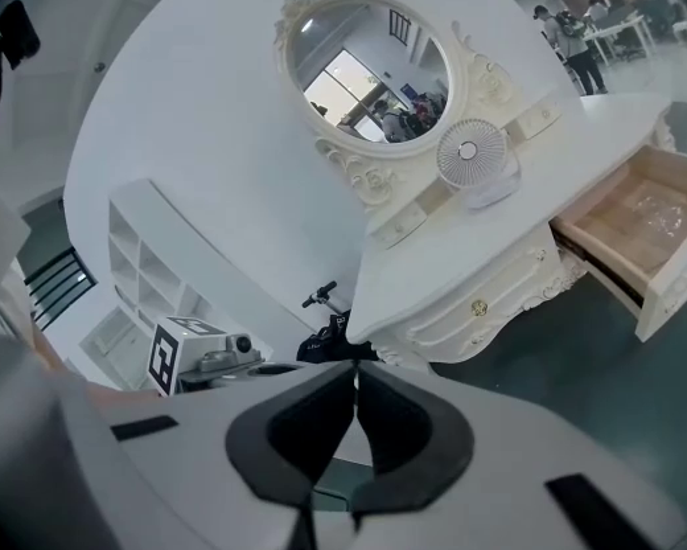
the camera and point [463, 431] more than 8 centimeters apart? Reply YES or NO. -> NO
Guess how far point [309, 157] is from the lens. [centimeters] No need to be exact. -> ~66 centimeters
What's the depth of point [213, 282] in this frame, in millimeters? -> ~867 millimeters
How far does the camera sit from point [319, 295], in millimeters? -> ~875 millimeters
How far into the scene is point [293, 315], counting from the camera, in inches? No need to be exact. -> ~44 inches
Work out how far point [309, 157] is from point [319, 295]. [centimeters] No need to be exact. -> ~56 centimeters
